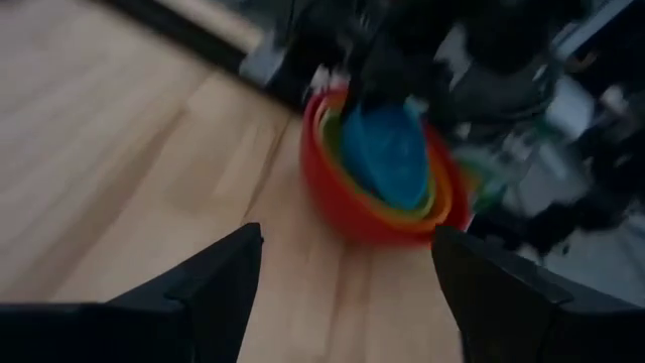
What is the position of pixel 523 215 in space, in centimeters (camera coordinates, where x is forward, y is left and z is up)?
(70.8, -43.3, -6.7)

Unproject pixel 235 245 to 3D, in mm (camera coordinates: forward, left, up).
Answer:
(86, 24, -16)

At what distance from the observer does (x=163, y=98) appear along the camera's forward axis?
0.443 m

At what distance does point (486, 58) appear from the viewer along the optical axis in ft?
0.815

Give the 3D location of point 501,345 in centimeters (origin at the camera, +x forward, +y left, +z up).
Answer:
(7.4, -4.1, -3.7)

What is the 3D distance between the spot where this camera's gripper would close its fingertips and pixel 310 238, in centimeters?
31.9

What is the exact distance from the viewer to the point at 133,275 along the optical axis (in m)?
0.297

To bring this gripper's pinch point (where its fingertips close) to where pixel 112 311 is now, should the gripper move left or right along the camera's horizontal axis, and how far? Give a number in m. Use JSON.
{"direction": "left", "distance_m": 0.037}

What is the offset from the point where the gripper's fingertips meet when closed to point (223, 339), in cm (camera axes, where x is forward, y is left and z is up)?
(-3.4, 3.4, -1.7)

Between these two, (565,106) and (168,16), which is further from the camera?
(168,16)

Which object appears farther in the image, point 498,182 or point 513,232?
point 513,232

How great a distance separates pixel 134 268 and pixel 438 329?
0.374 m

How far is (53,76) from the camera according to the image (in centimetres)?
37.9

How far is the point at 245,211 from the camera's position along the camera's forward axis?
0.399 metres

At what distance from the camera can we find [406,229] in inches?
14.29

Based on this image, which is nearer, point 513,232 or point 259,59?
point 259,59

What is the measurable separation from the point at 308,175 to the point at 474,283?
308 millimetres

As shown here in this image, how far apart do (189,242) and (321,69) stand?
13.34 inches

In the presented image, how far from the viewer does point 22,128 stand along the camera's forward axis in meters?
0.327

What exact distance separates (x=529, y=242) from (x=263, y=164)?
590mm

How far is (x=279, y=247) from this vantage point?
39.2 centimetres

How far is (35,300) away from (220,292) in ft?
0.921

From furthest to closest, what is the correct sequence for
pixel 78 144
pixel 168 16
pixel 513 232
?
1. pixel 513 232
2. pixel 168 16
3. pixel 78 144

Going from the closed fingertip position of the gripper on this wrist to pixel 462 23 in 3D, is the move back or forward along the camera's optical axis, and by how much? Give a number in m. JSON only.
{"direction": "forward", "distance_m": 0.145}

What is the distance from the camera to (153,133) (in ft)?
1.313

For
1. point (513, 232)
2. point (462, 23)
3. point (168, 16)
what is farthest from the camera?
point (513, 232)

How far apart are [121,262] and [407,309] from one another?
338 millimetres
